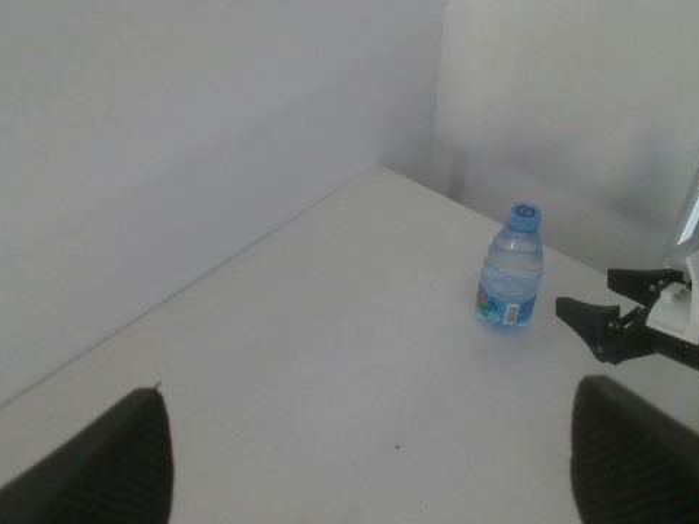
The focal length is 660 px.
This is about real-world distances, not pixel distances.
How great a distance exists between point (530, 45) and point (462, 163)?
24.9cm

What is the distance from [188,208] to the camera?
0.769 metres

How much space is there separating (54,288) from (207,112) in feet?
0.800

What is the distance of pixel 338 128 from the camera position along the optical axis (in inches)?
35.52

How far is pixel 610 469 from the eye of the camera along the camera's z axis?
0.342 feet

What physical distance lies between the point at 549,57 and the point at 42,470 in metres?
0.878

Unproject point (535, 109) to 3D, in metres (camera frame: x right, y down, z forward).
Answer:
(0.259, -0.212, 0.923)

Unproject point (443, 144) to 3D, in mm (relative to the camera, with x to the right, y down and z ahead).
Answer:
(154, -193, 1086)

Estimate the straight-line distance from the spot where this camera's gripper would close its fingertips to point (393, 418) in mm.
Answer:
583

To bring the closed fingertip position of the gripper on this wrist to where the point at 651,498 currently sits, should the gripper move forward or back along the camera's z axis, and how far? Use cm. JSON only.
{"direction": "back", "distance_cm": 2.7}

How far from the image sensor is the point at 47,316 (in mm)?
694

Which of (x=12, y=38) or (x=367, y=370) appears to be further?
(x=367, y=370)

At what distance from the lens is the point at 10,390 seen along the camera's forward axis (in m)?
0.710

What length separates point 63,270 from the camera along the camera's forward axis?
67.9cm

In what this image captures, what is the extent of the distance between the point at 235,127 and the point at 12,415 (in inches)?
15.54

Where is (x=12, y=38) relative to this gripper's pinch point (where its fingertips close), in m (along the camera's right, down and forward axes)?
(-0.267, -0.206, 0.399)

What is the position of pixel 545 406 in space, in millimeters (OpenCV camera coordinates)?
(202, 150, 684)

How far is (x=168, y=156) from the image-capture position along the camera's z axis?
2.313 feet

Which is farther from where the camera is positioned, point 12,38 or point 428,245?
point 428,245

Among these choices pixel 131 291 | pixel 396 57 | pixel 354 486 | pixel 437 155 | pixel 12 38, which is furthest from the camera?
pixel 437 155

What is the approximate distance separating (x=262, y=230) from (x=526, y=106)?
0.407 metres

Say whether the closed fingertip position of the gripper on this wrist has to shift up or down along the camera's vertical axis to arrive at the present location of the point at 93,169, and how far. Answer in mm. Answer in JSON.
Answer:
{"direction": "up", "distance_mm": 121}

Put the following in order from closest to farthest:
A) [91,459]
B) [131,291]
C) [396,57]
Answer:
1. [91,459]
2. [131,291]
3. [396,57]

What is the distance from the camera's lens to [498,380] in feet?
2.330

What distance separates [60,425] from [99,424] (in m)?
0.667

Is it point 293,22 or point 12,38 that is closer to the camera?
point 12,38

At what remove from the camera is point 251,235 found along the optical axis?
0.878 metres
